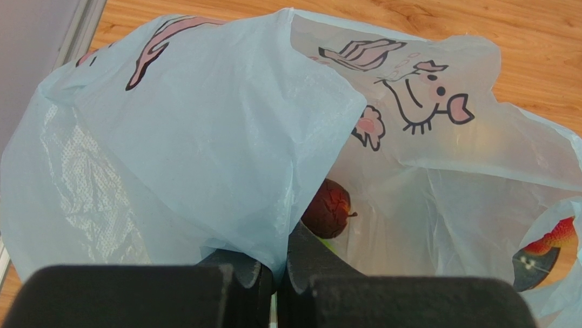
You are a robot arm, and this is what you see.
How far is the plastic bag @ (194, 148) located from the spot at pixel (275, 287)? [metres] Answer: 0.05 m
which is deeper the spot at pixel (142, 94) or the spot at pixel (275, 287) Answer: The spot at pixel (142, 94)
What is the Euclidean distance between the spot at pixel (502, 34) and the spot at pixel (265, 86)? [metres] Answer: 0.59 m
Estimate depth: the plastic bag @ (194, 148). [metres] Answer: 0.11 m
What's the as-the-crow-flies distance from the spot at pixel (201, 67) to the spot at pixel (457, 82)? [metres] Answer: 0.17 m
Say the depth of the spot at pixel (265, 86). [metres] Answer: 0.11 m
